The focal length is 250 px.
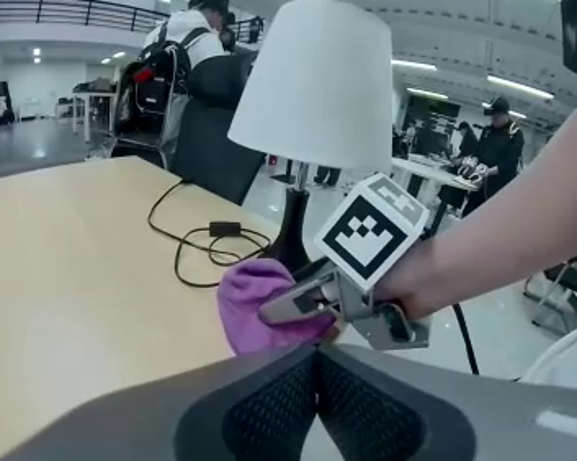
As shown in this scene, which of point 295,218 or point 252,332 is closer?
point 252,332

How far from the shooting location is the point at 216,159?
694 millimetres

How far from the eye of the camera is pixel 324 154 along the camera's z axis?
22.3 cm

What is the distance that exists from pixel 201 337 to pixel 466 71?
5.824 meters

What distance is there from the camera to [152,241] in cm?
42.1

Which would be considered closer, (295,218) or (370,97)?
(370,97)

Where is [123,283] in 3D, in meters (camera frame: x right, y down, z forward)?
(-0.233, 0.075, 0.316)

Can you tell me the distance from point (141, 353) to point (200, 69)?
821mm

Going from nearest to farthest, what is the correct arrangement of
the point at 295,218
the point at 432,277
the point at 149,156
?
1. the point at 432,277
2. the point at 295,218
3. the point at 149,156

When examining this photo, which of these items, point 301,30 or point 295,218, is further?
point 295,218

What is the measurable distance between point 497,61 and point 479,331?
4707mm

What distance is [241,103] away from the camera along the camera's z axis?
0.844ft

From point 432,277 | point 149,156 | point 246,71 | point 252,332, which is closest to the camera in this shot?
point 432,277

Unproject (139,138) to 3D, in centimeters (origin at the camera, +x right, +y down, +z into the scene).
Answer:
(-65.4, -39.5, 96.6)

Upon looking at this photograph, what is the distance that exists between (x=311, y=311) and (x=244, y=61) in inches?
25.08

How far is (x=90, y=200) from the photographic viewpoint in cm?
51.8

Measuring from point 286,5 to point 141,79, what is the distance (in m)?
1.022

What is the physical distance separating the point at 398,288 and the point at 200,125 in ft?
2.611

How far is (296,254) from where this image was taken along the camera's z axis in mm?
384

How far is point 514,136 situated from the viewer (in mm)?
1648

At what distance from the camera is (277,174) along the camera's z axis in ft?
13.070

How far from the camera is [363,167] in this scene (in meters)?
0.238

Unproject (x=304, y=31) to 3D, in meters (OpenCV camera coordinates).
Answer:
(0.012, -0.196, 0.202)
